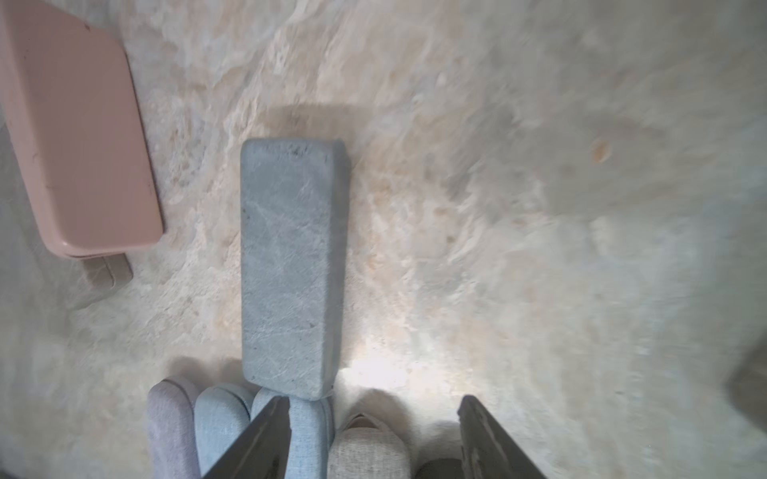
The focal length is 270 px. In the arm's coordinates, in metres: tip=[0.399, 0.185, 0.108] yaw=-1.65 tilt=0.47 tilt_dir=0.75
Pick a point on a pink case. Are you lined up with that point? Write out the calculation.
Pink case: pixel (68, 97)
Going straight down, the gripper lands at: (425, 307)
Offset right in the picture ≈ -0.255 m
Offset up in the picture ≈ 0.137 m
Picture right, in the arm's axes = (cos(yaw), sin(yaw)) = (cos(-1.65), sin(-1.65)) = (-0.079, -0.997)
Picture up, in the arm's axes = (-sin(yaw), cos(yaw)) = (0.997, -0.079)
Move = offset right × picture right + offset up × picture up = -0.255 × (-0.079, -0.997) + 0.137 × (0.997, -0.079) = (0.157, 0.243) m
New position = tip + move = (0.399, 0.185) + (0.157, 0.243) = (0.556, 0.428) m
Length of the move = √(0.157² + 0.243²) = 0.289 m
Lined up (within 0.02 m)? 0.289 ≥ 0.02, so no
